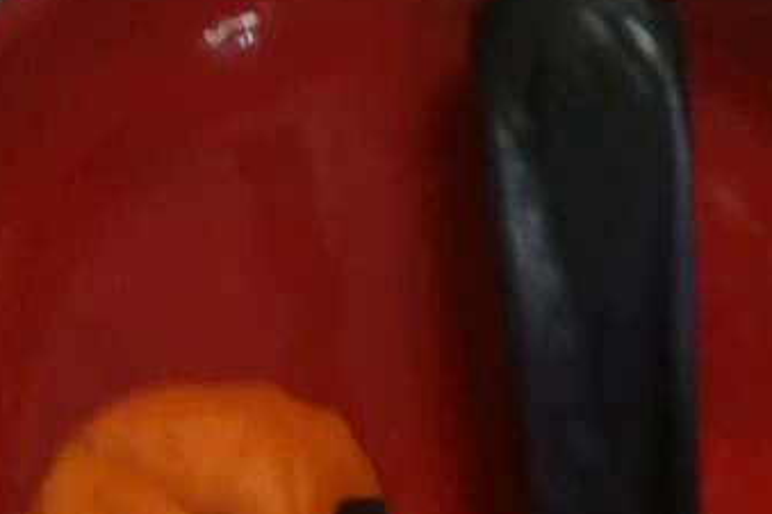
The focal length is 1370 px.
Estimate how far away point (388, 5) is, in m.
0.283
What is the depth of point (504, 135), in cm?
25.5
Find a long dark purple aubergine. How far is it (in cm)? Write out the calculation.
Pixel: (588, 314)
Opposite edges: (513, 358), (694, 340)
Apparent size = sqrt((694 - 513)**2 + (358 - 340)**2) = 182 px
Real size ~ 3.3 cm
Distance = focal length * real size / apparent size = 1370 * 3.3 / 182 = 24.8 cm
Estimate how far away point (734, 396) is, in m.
0.268
